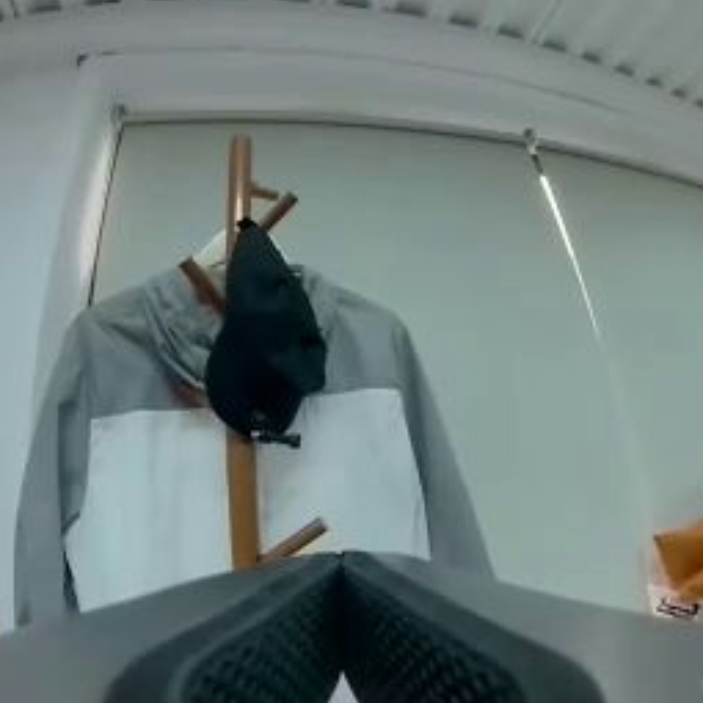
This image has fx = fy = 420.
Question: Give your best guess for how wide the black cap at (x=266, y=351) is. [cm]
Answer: 11.8 cm

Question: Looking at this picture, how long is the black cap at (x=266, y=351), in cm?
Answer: 18.9 cm

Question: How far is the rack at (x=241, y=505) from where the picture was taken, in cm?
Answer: 42.6 cm

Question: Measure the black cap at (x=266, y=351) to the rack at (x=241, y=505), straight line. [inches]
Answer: 6.6 in

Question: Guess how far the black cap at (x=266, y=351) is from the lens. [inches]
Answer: 16.9 in

